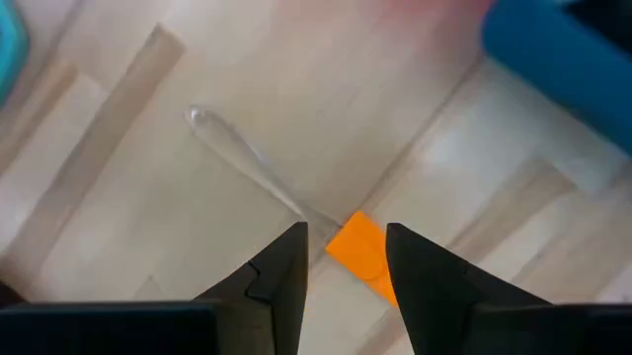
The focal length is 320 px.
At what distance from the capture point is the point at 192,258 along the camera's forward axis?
20.6 cm

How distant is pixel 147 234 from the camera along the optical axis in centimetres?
20.7

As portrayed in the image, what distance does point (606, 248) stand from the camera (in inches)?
7.45

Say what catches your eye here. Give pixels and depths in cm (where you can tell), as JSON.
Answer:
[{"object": "clear blade", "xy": [232, 146]}, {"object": "orange handle", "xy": [364, 253], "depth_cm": 19.5}]

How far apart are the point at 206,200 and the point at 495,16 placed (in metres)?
0.179

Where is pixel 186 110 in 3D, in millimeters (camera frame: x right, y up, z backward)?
(-82, 43, -197)

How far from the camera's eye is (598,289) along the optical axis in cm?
19.2

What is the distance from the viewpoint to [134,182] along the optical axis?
20.4 centimetres

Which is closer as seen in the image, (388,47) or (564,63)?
(564,63)

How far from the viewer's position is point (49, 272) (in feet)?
0.699

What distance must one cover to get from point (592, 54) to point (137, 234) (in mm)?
254

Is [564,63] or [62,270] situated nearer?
[564,63]

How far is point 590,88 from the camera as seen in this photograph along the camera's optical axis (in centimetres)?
13.2

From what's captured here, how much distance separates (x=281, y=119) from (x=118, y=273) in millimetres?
149

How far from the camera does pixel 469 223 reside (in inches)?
7.60

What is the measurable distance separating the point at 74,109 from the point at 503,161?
0.876 feet

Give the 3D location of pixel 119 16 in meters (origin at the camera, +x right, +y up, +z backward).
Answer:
(-0.122, 0.101, -0.194)
